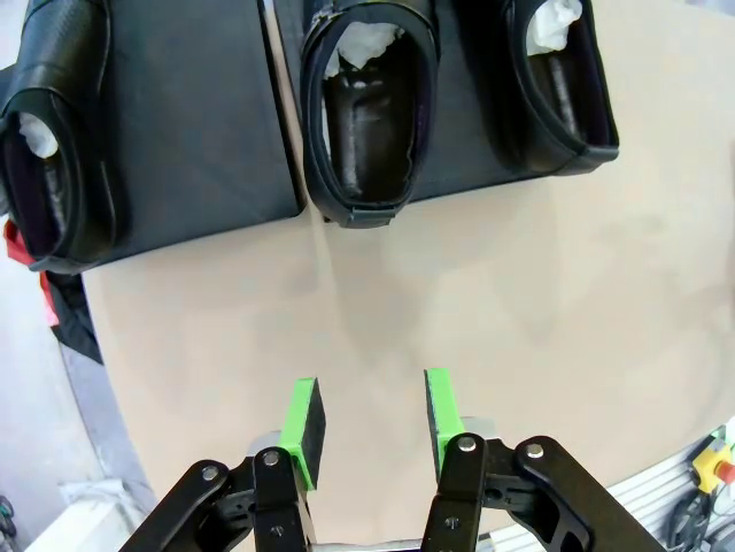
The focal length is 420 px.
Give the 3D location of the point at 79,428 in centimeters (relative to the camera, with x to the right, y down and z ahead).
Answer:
(-111.2, 55.8, 125.6)

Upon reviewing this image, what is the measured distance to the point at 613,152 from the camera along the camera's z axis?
21.5 centimetres

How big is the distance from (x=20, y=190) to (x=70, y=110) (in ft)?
0.256

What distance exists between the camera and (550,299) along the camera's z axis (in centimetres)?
38.8

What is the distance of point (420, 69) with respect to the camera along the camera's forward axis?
21.6 centimetres

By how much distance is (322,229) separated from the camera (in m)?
0.373

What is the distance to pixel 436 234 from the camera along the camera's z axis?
0.377 metres

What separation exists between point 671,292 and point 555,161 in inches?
11.11

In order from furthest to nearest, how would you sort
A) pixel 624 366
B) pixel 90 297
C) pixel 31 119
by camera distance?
pixel 624 366 → pixel 90 297 → pixel 31 119

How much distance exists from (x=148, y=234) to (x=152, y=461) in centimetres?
25.8

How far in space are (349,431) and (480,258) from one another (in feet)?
0.687

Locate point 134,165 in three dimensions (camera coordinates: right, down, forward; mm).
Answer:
(-186, -93, 286)

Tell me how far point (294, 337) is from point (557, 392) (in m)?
0.275

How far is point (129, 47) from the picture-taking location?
0.254 metres

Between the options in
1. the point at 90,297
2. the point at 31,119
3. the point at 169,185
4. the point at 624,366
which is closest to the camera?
the point at 31,119

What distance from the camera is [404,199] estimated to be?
222 millimetres

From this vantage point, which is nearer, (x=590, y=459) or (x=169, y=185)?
(x=169, y=185)

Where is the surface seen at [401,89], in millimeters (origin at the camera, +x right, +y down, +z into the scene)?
(21, -126, 252)

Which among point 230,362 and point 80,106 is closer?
point 80,106

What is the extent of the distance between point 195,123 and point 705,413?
26.39 inches

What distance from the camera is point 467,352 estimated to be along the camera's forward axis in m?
0.389

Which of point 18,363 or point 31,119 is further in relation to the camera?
point 18,363

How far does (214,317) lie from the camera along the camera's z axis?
0.375 m
